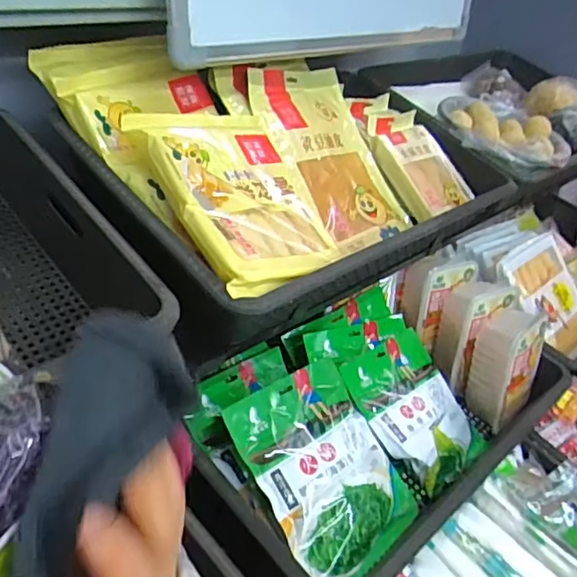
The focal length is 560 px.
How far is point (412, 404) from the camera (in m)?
0.812
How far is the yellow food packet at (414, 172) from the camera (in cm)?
90.2
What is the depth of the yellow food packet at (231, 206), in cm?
65.7
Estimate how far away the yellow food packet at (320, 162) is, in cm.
80.6
